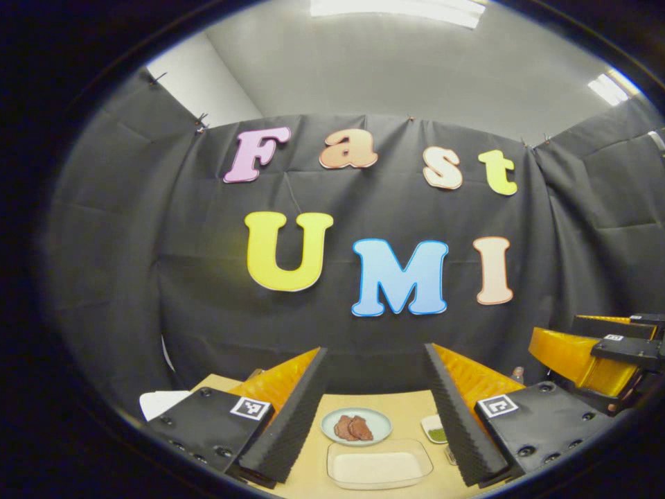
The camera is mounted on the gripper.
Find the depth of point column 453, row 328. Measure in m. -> 0.692
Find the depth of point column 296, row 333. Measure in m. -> 0.796
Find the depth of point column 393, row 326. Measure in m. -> 0.752
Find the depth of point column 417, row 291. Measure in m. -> 0.748
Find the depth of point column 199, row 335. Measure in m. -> 0.804
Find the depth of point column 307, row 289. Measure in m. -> 0.807
